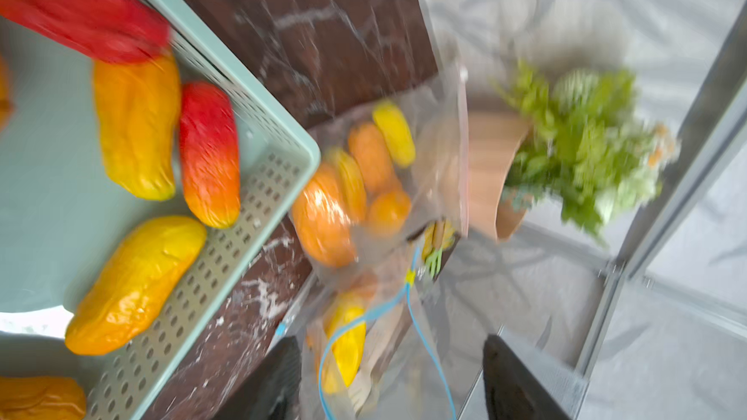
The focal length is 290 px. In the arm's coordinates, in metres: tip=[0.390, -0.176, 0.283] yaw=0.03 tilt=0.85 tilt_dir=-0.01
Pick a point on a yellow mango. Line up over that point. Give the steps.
Yellow mango: at (156, 254)
Spot straight below the gripper: (173, 160)
Offset right in the image ≈ -0.034 m
Offset up in the image ≈ -0.065 m
Image right, in the arm's axes = (cos(yaw), sin(yaw)) = (cos(0.03), sin(0.03)) = (1.000, 0.030)
Image up, in the arm's axes = (-sin(yaw), cos(yaw)) = (-0.030, 1.000)
Move = offset right × image right + offset up × image up = -0.034 × (1.000, 0.030) + (-0.065) × (-0.030, 1.000) = (-0.032, -0.066) m
Goal = tip + move = (0.390, -0.176) + (-0.032, -0.066) = (0.358, -0.242) m
Distance to move = √((-0.032)² + (-0.066)²) = 0.073 m
Lined up already (within 0.02 m)? 0.073 ≥ 0.02, so no
